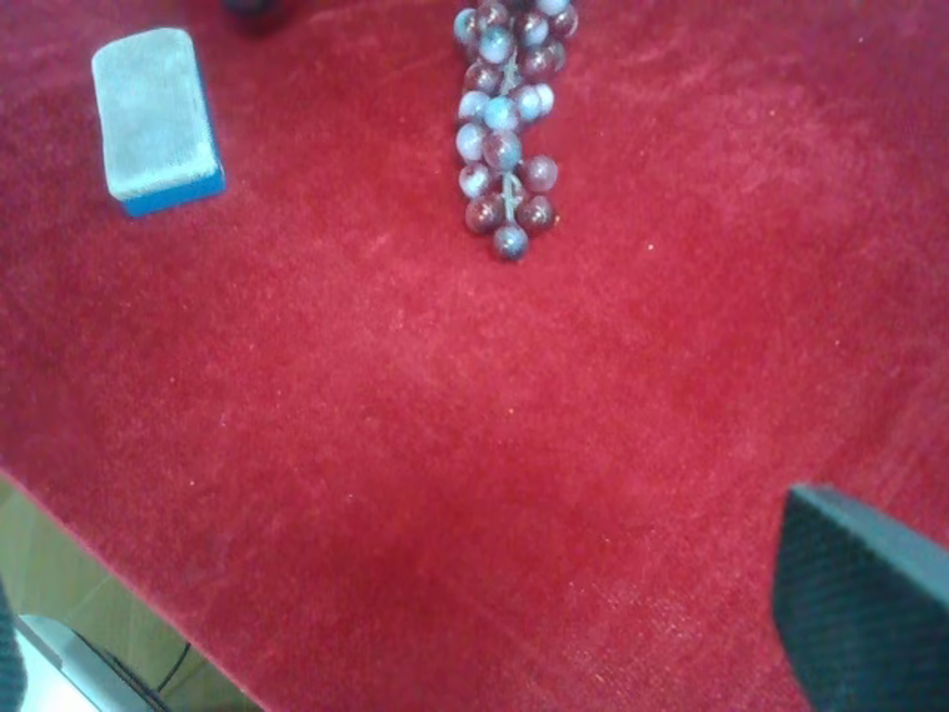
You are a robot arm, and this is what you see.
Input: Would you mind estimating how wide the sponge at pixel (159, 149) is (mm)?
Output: 54
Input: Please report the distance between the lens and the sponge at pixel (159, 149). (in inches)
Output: 18.2
